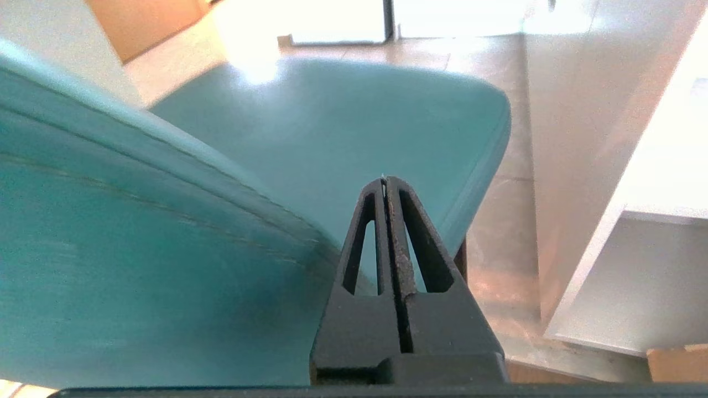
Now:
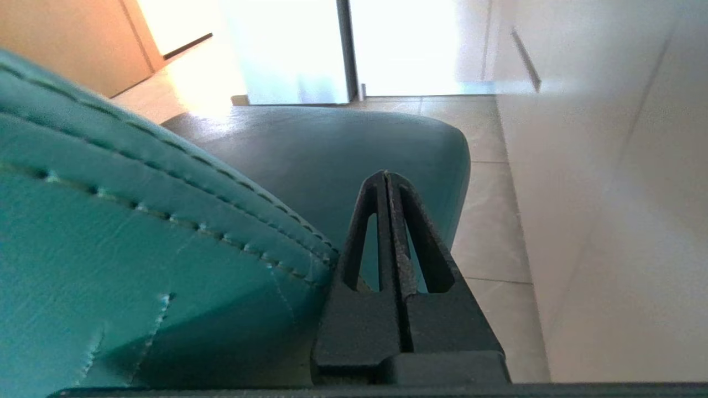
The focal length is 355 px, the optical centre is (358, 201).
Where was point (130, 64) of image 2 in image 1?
[182, 7]
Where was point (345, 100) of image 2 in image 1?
[382, 39]
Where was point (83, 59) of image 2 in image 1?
[143, 1]
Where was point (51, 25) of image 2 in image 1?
out of view
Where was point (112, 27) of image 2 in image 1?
out of view
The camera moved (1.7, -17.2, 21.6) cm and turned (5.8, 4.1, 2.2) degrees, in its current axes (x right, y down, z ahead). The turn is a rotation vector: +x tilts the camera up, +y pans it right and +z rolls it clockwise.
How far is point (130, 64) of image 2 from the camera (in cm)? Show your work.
Same point in image 1: (182, 7)
Lens distortion: small
Corrected for the turn = (182, 7) rotated by (-5.8, -4.1, -2.2) degrees = (152, 52)
Disparity in x = 152 - 130 = 22 px
Pixels from centre = 152 - 358 = -206 px
Depth = (focal length · move right - pixels from centre · move ahead) / disparity = (355 · 1.7 - (-206) · 21.6) / 22 = (603.5 - (-4449.6)) / 22 = 5053.1 / 22 = 229.7 cm
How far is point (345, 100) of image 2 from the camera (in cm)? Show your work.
Same point in image 1: (382, 39)
Lens distortion: small
Corrected for the turn = (382, 39) rotated by (-5.8, -4.1, -2.2) degrees = (351, 81)
Disparity in y = 81 - 100 = -19 px
Pixels from centre = 81 - 201 = -120 px
Depth = (focal length · move down - pixels from centre · move ahead) / disparity = (355 · (-17.2) - (-120) · 21.6) / (-19) = (-6106 - (-2592)) / (-19) = -3514 / (-19) = 184.9 cm
